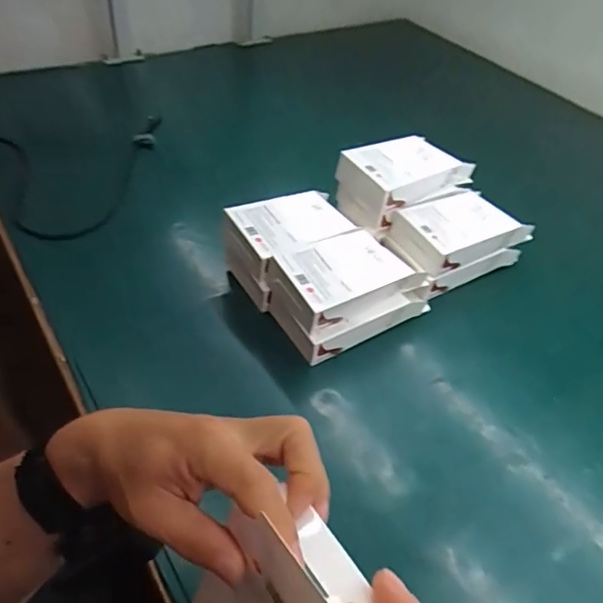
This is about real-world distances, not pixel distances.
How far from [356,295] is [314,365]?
0.315ft

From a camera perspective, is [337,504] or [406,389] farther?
[406,389]

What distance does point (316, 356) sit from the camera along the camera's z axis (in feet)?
1.88

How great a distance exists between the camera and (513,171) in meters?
0.81

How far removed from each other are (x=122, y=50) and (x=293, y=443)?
1.16 m

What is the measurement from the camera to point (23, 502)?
0.33 meters

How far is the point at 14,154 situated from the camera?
0.87 meters

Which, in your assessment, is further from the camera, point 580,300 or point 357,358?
point 580,300

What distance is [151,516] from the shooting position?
27.9 centimetres

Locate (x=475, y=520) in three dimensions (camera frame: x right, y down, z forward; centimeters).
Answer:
(15.6, 19.7, 46.5)

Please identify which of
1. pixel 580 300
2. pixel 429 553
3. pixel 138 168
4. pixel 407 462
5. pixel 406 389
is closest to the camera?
pixel 429 553

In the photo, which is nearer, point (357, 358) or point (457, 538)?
point (457, 538)

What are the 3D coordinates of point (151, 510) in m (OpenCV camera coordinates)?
(-0.081, 0.113, 0.279)

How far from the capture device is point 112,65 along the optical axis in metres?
1.10

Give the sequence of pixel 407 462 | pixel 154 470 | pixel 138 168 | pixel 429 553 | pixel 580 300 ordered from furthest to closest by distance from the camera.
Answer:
pixel 138 168 > pixel 580 300 > pixel 407 462 > pixel 429 553 > pixel 154 470

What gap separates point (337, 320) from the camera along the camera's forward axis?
56.6 cm

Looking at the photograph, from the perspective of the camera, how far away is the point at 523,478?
50.2cm

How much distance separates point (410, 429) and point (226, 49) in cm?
100.7

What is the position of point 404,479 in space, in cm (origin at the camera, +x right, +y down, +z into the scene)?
(9.7, 16.7, 48.5)

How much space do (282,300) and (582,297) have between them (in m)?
0.68

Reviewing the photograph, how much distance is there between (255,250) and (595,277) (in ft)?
2.31

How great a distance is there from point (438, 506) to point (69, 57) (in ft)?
2.95

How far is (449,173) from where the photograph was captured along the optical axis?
68.5 centimetres
